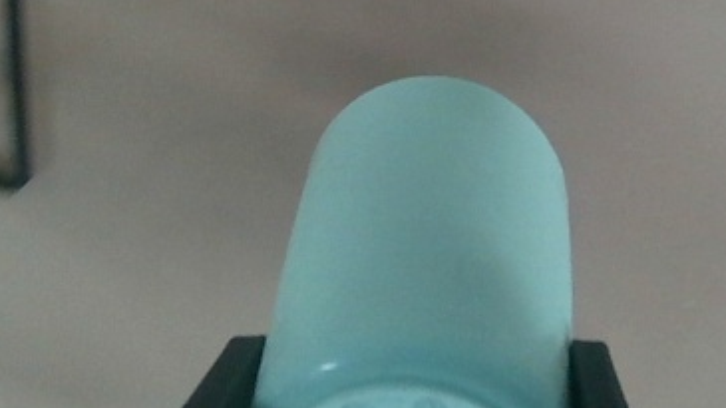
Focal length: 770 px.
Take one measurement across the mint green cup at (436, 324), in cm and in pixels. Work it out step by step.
Physical size ~ 5.6 cm
Edges: (273, 322), (569, 326)
Size in pixels = sqrt((569 - 273)**2 + (326 - 322)**2) = 296 px
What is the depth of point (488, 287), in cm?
13.9
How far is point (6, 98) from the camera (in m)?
0.429
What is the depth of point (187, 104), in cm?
42.3
